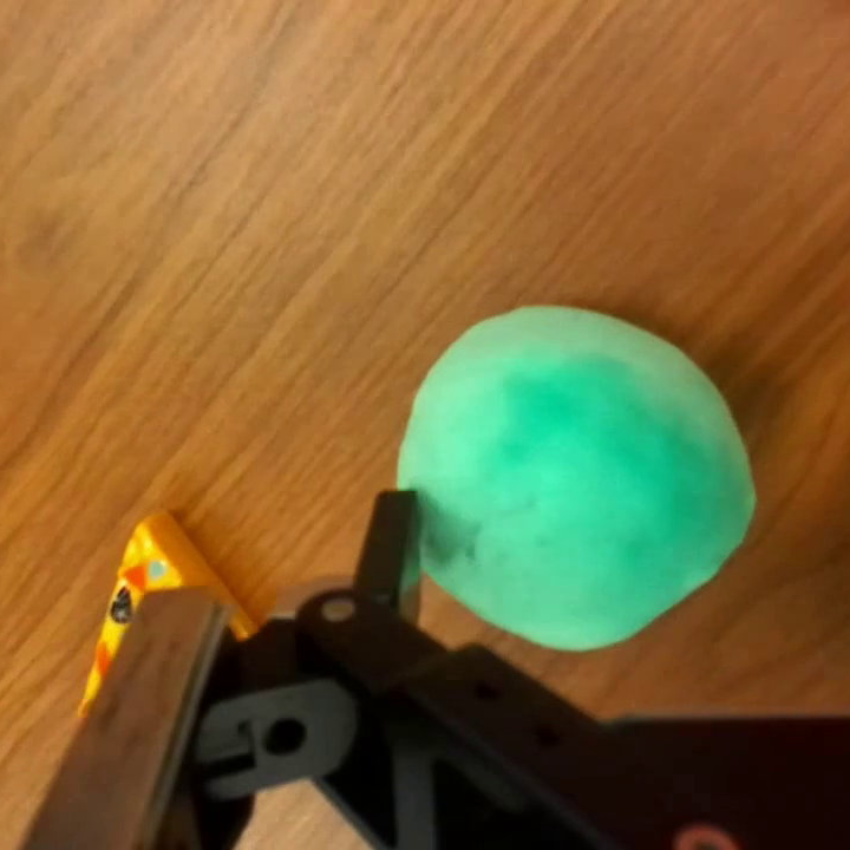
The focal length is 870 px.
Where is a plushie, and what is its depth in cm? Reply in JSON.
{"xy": [575, 472], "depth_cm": 15.4}
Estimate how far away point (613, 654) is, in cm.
22.6
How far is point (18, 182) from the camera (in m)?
0.211
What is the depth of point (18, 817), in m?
0.275
